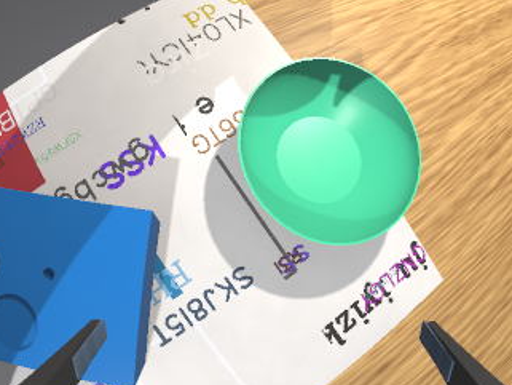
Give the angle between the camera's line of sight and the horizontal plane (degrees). 76°
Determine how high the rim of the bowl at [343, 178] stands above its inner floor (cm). 4 cm
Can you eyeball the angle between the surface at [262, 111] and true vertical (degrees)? 42°
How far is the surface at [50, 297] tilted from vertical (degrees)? 90°
